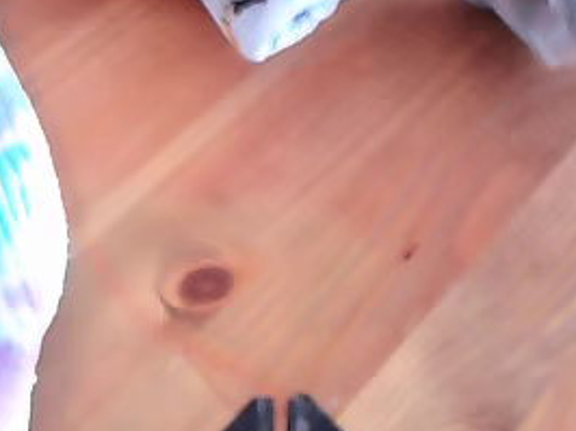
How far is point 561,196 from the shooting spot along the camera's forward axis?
0.34 m

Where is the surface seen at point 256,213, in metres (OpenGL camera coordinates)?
(-0.010, 0.001, -0.296)

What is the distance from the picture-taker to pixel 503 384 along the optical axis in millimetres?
307

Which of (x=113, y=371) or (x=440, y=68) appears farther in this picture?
(x=440, y=68)

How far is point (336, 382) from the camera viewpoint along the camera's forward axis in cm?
28.9

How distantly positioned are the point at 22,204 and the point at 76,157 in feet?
0.10

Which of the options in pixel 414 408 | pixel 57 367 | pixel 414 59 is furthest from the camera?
pixel 414 59

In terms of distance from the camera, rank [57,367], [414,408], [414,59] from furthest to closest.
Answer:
[414,59]
[414,408]
[57,367]

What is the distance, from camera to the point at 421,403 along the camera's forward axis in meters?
0.30

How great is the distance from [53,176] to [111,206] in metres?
0.02

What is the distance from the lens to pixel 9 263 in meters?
0.24

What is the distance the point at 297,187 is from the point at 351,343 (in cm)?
5.1

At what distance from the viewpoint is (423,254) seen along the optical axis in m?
0.31

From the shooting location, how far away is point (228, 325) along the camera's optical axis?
0.927 ft

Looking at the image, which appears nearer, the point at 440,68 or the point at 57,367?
the point at 57,367

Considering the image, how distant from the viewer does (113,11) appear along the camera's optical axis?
0.30m

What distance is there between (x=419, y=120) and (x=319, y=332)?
8.2 centimetres

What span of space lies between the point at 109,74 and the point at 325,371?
4.32 inches

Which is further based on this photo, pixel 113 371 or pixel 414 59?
pixel 414 59

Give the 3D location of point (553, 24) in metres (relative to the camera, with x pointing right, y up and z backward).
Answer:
(0.084, 0.060, -0.314)

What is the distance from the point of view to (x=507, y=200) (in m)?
0.33

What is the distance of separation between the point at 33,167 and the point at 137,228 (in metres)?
0.04

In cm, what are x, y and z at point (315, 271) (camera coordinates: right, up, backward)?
(0.8, -1.7, -29.7)
